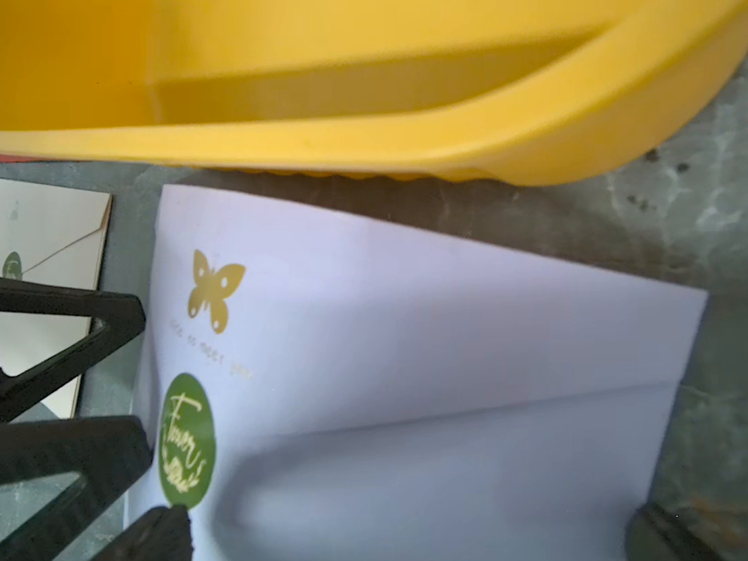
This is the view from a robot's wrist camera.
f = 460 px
The distance from the fingertips to the gold butterfly sticker seen at (217, 282) is 7.6 centimeters.
